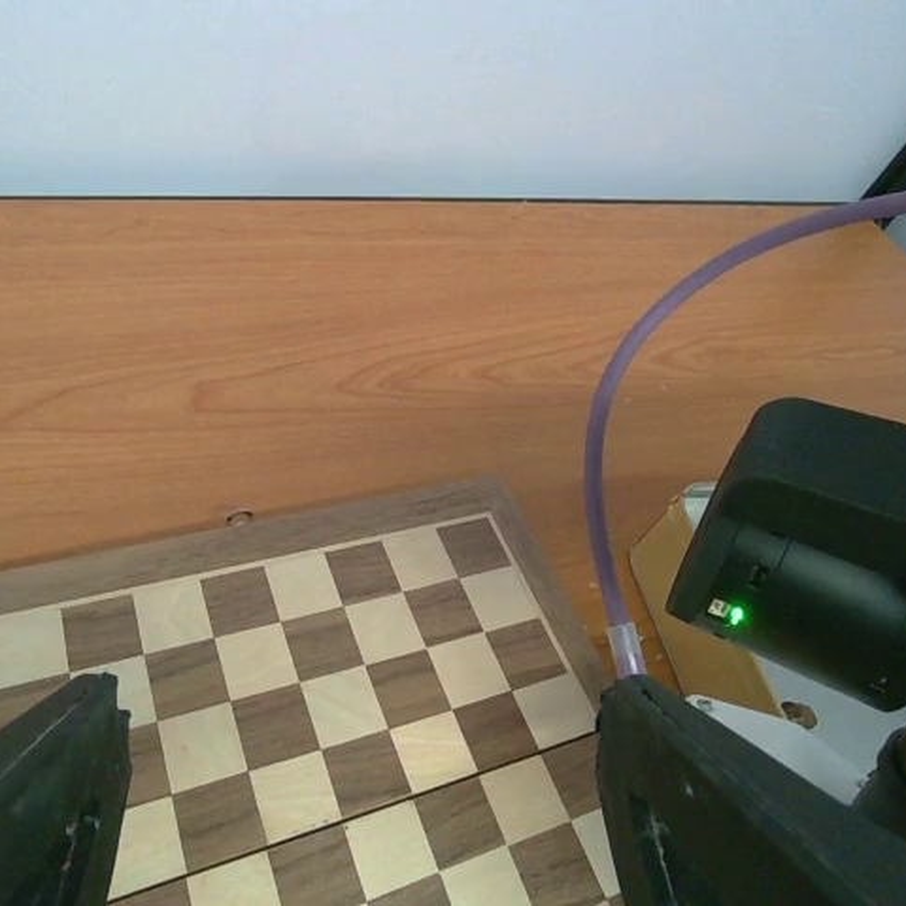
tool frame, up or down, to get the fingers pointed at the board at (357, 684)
Down.
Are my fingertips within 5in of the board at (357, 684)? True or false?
False.
